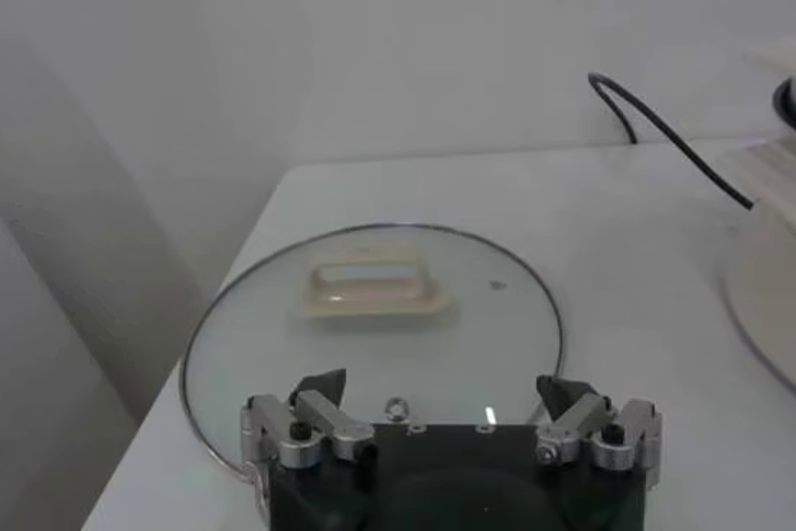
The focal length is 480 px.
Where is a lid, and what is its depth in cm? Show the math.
Position in the image: (388, 338)
Edges: (182, 371), (556, 303)
Size in pixels = √((556 − 182)² + (371 − 303)²) = 380 px
Physical size ≈ 28.0 cm
Depth = focal length × physical size / size in pixels = 480 × 28.0 / 380 = 35.4 cm
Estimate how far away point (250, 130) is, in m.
0.605
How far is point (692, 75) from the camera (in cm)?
56.1
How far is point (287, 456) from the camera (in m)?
0.143
